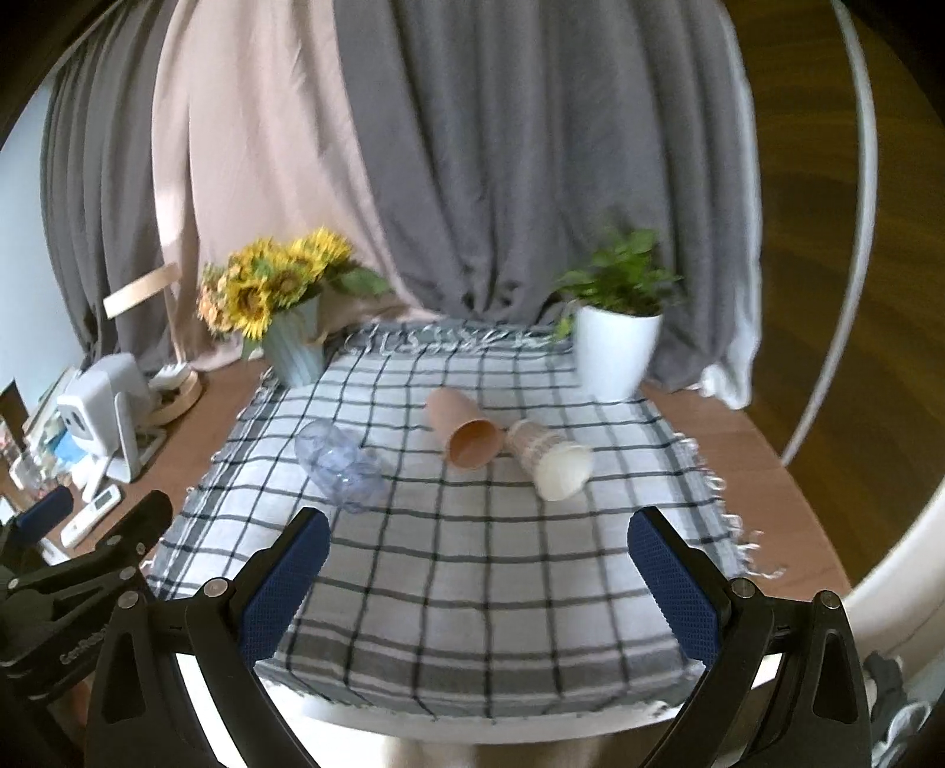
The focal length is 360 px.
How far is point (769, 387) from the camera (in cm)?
47.3
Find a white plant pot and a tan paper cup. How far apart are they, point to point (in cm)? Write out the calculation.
White plant pot: at (615, 345), depth ≈ 51.0 cm
Tan paper cup: at (471, 438), depth ≈ 47.1 cm
Gap across the image ≈ 25.1 cm
Depth gap = 51.0 - 47.1 = 3.9 cm
Distance = sqrt(gap across the image^2 + depth gap^2) = sqrt(25.1^2 + 3.9^2) = 25.4 cm
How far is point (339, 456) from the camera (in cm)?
47.0
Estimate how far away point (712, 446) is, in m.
0.483
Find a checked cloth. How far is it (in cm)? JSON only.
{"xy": [464, 598], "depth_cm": 31.3}
